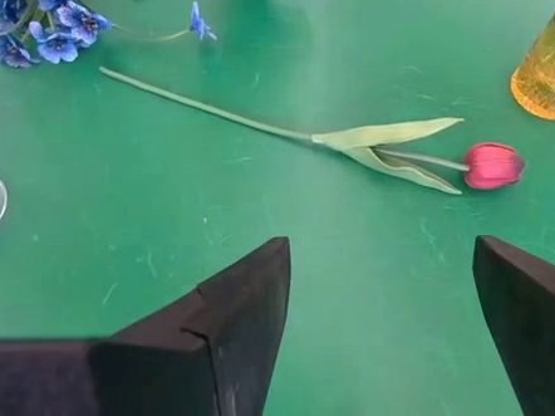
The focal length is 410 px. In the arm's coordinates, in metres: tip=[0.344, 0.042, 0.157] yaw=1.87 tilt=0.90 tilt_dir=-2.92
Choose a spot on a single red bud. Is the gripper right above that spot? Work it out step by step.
Single red bud: at (492, 164)
Going straight down, the gripper lands at: (330, 355)
Error right in the image ~ 0.115 m
Error up in the image ~ 0.128 m
Image right, in the arm's axes = (cos(yaw), sin(yaw)) = (cos(1.87), sin(1.87)) = (-0.295, 0.956)
Image up, in the arm's axes = (-sin(yaw), cos(yaw)) = (-0.956, -0.295)
Move = error right * image right + error up * image up = 0.115 * (-0.295, 0.956) + 0.128 * (-0.956, -0.295) = (-0.156, 0.072) m
New position = tip + move = (0.344, 0.042) + (-0.156, 0.072) = (0.188, 0.114) m
Length of the move = sqrt((-0.156)**2 + 0.072**2) = 0.172 m
Lined up (within 0.02 m)? 0.172 >= 0.02, so no
